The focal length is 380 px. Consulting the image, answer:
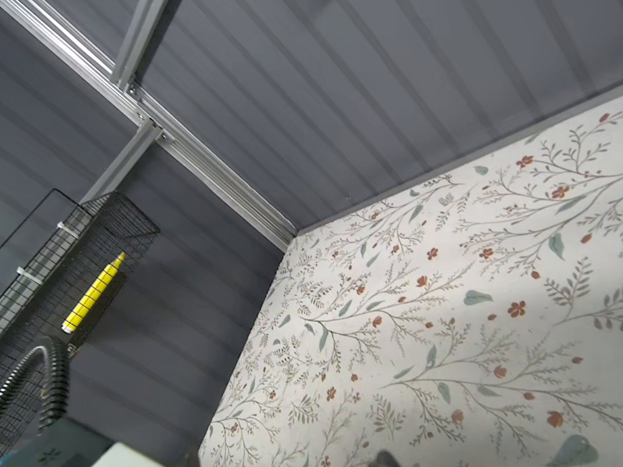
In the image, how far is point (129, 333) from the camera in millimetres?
645

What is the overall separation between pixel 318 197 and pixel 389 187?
0.519ft

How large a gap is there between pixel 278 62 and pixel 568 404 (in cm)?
53.8

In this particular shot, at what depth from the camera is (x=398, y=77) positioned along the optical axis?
55.5cm

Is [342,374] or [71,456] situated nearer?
[71,456]

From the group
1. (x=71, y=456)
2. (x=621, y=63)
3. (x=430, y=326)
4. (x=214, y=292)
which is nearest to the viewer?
(x=71, y=456)

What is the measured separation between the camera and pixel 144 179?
73.3cm

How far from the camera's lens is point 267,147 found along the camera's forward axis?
2.451 feet

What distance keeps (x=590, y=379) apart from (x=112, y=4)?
77.8 centimetres

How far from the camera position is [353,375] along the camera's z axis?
1.535 ft

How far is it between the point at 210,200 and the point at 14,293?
389mm

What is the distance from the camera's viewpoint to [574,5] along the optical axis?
0.434 m

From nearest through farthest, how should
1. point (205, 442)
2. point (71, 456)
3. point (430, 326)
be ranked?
point (71, 456)
point (430, 326)
point (205, 442)

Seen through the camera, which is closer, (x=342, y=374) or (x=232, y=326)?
(x=342, y=374)

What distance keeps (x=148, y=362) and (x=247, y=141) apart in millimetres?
434

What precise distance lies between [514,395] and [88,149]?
2.404 feet

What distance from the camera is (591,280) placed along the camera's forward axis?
0.337 meters

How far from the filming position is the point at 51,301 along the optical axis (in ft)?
1.877

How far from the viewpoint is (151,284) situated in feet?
2.268

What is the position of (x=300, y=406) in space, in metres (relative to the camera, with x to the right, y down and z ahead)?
(-0.017, 0.222, 0.504)

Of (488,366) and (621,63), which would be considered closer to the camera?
(488,366)

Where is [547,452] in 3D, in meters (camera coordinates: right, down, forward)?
(0.171, 0.150, 0.280)

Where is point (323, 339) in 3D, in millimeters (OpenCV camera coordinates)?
(14, 149, 558)
